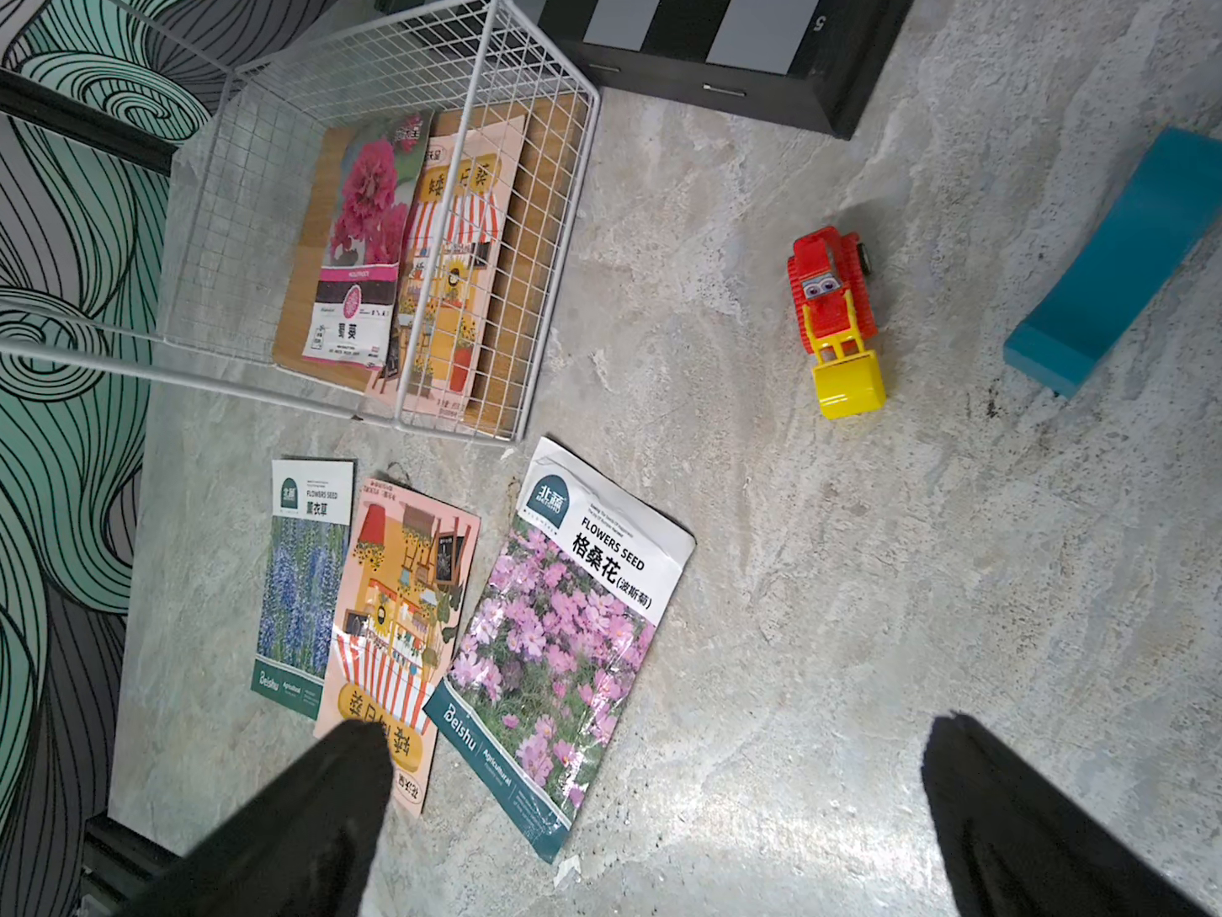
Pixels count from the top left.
**Which half of the frame is the better place to drop a tool that must not touch the toy car @ (830, 269), right or left?**
Left.

**Suppose the toy car @ (830, 269) leans over sideways onto the teal block @ (1183, 184). Which side of the toy car @ (830, 269) should be propped, right or left, camera's view?**
Right.

